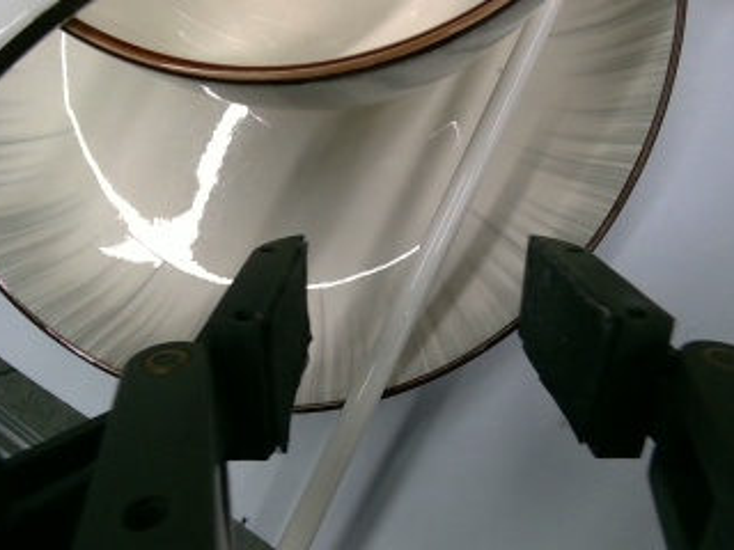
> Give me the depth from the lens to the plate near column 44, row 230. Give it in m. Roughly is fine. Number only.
0.14
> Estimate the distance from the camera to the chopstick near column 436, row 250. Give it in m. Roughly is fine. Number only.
0.13
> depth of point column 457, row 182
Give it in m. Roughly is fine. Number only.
0.13
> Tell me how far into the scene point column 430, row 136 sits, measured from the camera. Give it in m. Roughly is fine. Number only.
0.13
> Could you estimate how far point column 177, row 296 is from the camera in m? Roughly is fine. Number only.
0.14
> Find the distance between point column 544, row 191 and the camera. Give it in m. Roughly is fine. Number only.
0.12
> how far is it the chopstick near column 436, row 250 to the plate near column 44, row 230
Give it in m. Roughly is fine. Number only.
0.11
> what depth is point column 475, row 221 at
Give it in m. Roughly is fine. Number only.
0.13
